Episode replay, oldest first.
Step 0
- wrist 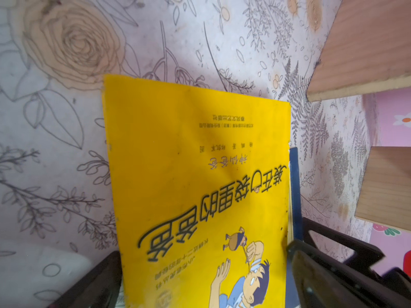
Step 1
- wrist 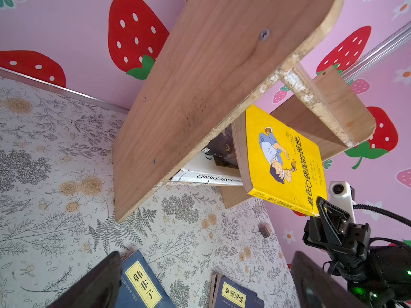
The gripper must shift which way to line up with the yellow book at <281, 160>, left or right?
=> Easy: right.
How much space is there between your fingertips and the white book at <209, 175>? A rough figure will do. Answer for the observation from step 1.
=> About 206 mm from the white book at <209, 175>.
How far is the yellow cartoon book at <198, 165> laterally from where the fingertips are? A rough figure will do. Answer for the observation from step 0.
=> For the yellow cartoon book at <198, 165>: 5 mm left.
